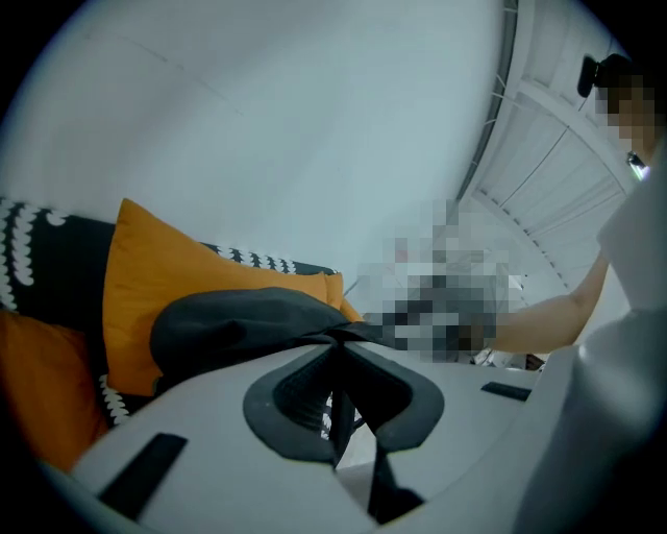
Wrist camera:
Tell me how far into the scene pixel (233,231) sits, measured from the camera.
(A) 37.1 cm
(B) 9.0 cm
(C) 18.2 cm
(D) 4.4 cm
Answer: A
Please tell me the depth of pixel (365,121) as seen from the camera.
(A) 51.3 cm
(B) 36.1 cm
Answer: B
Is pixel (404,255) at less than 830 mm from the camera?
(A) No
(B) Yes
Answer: A
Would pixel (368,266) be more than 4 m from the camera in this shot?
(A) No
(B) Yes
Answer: A
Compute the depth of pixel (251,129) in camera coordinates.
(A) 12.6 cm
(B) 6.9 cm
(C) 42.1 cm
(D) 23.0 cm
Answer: D
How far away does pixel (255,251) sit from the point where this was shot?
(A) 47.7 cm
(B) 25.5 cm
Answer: A
